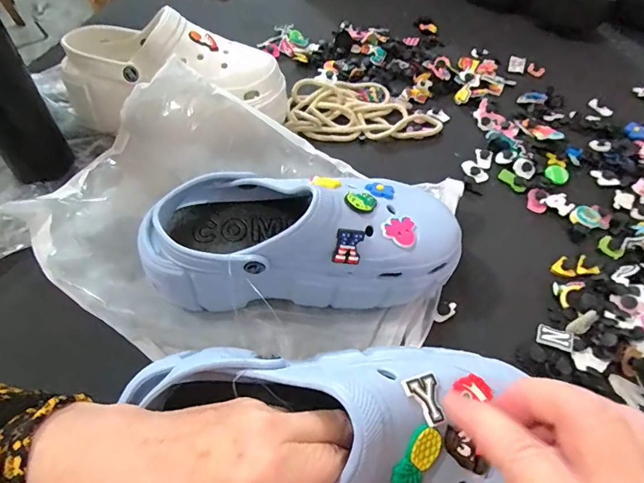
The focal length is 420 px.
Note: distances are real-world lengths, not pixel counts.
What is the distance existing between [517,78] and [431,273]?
0.406m

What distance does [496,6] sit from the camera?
0.722 meters

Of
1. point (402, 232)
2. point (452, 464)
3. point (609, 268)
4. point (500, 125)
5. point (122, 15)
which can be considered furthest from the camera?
point (122, 15)

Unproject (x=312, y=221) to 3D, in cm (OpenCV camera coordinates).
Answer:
(-0.7, -1.3, 28.6)

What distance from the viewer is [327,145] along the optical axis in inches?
19.58

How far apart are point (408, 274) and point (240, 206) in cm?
15.2

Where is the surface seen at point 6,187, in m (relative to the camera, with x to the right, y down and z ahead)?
(-0.331, -0.056, 0.420)

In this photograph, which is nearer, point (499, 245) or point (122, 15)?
point (499, 245)

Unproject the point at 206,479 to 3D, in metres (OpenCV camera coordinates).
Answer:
(-0.047, 0.097, 0.169)

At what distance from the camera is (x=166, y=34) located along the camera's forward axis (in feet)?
1.374

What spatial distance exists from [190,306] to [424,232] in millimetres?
200

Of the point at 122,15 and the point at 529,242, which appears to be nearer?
the point at 529,242

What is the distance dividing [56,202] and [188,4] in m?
0.477

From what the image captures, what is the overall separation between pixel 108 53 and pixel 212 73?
0.539 ft

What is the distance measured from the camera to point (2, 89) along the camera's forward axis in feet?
1.194

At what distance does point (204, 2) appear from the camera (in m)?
0.677

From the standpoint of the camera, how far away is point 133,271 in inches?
14.70

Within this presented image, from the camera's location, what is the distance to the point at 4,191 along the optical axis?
41.7 centimetres

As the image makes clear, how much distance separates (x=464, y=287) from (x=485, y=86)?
12.39 inches

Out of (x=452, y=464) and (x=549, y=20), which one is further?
(x=549, y=20)

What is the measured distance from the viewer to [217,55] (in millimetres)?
443

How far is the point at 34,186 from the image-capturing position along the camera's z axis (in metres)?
0.428

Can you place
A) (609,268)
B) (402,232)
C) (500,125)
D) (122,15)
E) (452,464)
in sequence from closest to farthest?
(452,464) → (402,232) → (609,268) → (500,125) → (122,15)
